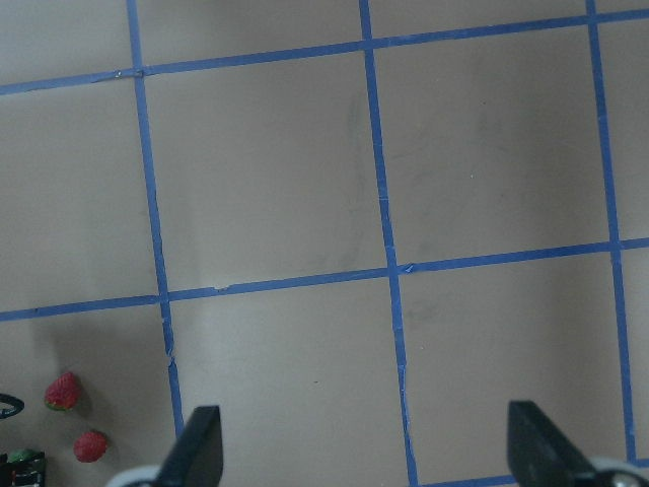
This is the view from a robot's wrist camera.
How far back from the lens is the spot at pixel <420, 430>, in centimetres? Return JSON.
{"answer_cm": 50.3}
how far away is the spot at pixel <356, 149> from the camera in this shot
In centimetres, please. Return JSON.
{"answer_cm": 49.3}
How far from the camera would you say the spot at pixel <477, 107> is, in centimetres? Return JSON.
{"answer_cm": 49.2}
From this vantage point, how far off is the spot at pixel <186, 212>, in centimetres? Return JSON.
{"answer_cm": 49.5}
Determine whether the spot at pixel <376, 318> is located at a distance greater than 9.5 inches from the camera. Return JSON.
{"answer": true}
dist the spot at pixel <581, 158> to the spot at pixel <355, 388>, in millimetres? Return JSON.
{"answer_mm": 339}
